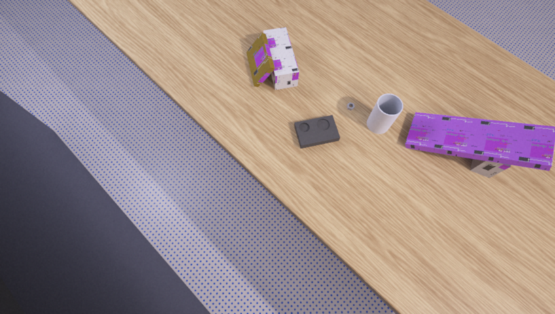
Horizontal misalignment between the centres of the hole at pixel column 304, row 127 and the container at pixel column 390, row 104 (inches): 6.9
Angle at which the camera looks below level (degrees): 67
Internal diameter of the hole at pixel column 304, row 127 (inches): 0.9
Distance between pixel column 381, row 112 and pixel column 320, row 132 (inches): 5.4
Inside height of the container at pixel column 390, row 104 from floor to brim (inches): 3.1
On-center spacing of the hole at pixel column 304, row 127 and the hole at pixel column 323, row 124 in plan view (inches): 1.7
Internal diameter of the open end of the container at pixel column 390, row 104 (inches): 2.0
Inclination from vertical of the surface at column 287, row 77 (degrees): 1
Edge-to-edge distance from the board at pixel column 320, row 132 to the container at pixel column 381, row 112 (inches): 3.0
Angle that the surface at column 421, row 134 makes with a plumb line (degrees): 65
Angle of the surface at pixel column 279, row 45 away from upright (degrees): 90
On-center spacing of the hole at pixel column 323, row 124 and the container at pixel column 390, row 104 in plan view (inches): 5.2
